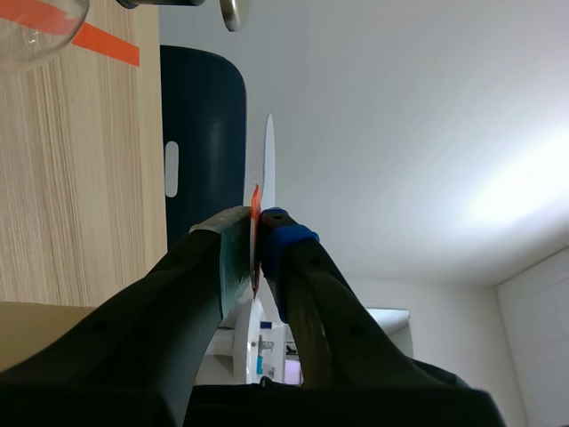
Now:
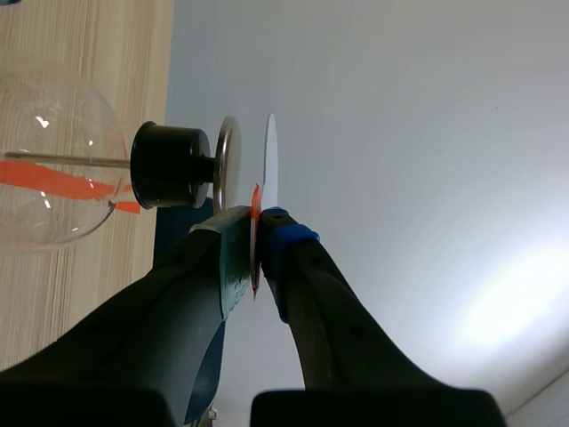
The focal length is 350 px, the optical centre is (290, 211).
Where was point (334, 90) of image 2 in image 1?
out of view
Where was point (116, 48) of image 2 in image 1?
out of view
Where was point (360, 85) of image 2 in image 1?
out of view
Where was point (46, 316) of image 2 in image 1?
[49, 175]
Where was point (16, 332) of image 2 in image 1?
[18, 190]
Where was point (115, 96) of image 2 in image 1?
out of view
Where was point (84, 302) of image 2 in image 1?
[90, 164]
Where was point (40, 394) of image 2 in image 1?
on the gripper
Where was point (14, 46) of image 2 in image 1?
out of view
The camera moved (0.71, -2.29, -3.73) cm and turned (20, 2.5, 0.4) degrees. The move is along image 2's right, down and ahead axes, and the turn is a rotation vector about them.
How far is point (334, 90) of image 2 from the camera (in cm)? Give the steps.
Same point in image 1: out of view, so can't triangulate
Depth by eye ~ 81.7 cm
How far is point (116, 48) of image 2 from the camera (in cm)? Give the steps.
Same point in image 1: out of view, so can't triangulate
Depth by eye ~ 37.0 cm
